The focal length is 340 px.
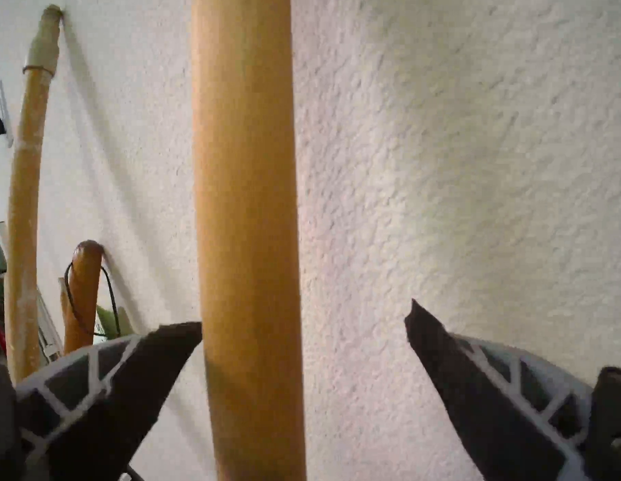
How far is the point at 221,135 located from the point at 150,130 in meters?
0.178

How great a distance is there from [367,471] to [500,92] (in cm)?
22.7

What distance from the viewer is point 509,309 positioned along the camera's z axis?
0.123m

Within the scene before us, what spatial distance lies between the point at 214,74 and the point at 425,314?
0.308 feet

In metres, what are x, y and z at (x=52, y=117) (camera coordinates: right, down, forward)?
(-0.298, -0.143, 0.339)

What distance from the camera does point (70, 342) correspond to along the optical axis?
32.0cm

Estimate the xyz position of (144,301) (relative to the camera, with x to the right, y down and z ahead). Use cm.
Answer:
(-16.9, 6.3, 32.7)

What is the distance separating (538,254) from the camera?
4.38 inches

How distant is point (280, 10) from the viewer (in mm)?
82

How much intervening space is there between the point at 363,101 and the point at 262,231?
0.079 metres

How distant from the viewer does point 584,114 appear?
0.090m

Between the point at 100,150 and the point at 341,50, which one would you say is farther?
the point at 100,150

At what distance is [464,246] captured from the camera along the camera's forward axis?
0.414 feet

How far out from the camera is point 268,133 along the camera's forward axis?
82 mm

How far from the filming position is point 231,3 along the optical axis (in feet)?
0.253

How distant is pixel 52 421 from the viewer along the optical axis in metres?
0.058

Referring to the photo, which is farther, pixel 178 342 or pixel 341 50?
pixel 341 50

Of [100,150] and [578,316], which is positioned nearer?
[578,316]

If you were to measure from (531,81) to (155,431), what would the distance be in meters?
0.631

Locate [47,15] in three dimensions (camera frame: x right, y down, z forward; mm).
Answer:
(-238, -205, 242)

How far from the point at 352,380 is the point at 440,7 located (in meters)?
0.180

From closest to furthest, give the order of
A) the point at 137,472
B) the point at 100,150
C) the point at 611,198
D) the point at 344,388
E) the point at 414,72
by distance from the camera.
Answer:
the point at 611,198 → the point at 414,72 → the point at 344,388 → the point at 100,150 → the point at 137,472

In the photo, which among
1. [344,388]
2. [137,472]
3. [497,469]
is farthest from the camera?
[137,472]
